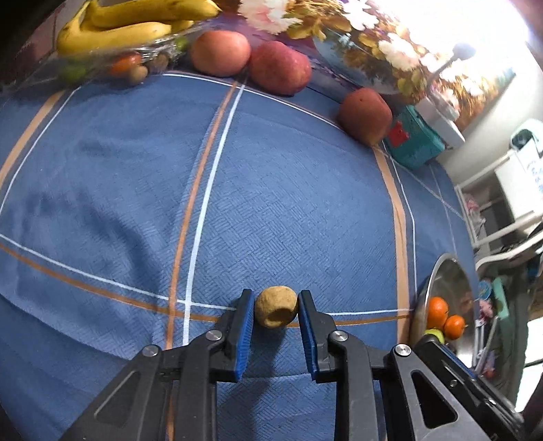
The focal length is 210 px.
Operator: What's nearer the camera in this picture, pixel (451,287) or the small brown fruit at (276,306)?
Robot: small brown fruit at (276,306)
Operator: What's the camera depth reading for pixel (150,174)? Report lengths in mm. Number only.
Robot: 130
Operator: Can you tell how far pixel (337,160) is from the camera? Report lengths in mm. Number only.
Robot: 211
Operator: Estimate the camera's range to pixel (344,209). Report lengths in mm. Number only.
Robot: 185
Operator: What distance is pixel (453,197) from the camera at? Report lengths in mm. Number only.
Robot: 407
